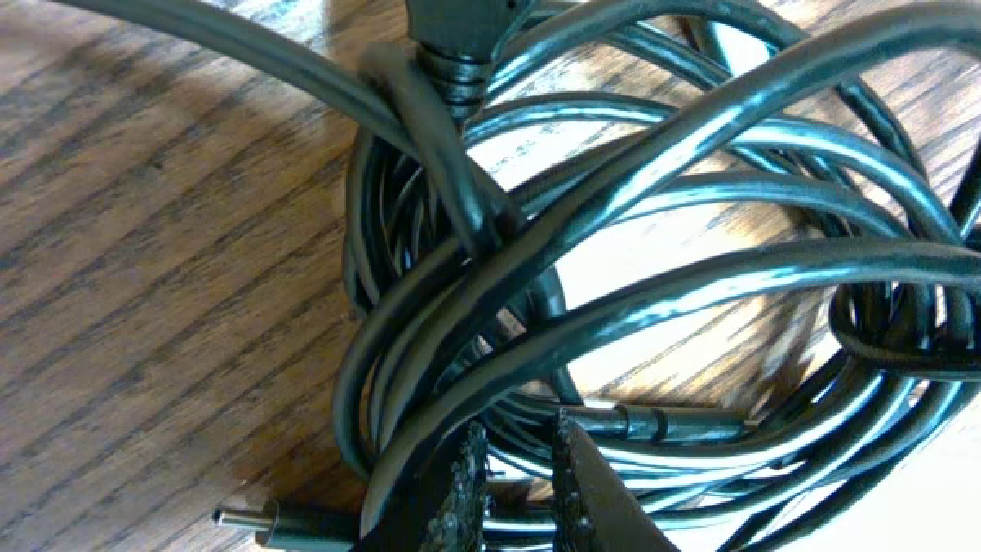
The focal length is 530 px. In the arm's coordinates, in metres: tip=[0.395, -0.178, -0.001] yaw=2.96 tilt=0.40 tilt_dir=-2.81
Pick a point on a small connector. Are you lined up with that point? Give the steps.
Small connector: at (288, 526)
Spot straight below the gripper: (518, 447)
Error right in the image: about -0.039 m
Error up in the image: about -0.009 m
Image right, in the arm's axes = (cos(yaw), sin(yaw)) = (cos(2.96), sin(2.96)) = (-0.984, 0.181)
Image up, in the arm's axes = (-sin(yaw), cos(yaw)) = (-0.181, -0.984)
Move = error right * image right + error up * image up = -0.039 * (-0.984, 0.181) + (-0.009) * (-0.181, -0.984) = (0.040, 0.002) m
New position = tip + move = (0.395, -0.178) + (0.040, 0.002) = (0.435, -0.176) m
Length of the move = sqrt(0.040^2 + 0.002^2) = 0.040 m
Lined up (within 0.02 m)? 0.040 >= 0.02, so no
